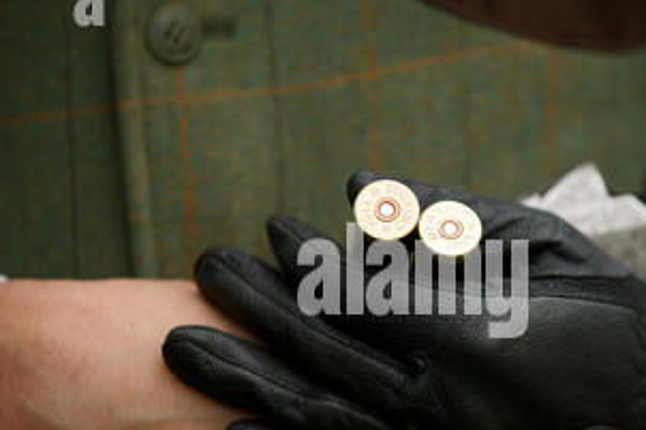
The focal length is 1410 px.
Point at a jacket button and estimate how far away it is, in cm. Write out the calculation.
Pixel: (174, 35)
Opposite edges: (172, 65), (176, 3)
Span in the image = √((176 - 172)² + (65 - 3)²) = 62 px
Physical span ≈ 2.3 cm
Distance = focal length · physical span / span in the image = 1410 · 2.3 / 62 = 52.3 cm
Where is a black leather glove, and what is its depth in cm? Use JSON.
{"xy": [465, 379], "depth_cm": 49.2}
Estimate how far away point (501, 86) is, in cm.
57.0
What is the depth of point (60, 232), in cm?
53.9
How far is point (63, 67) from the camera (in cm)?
52.4
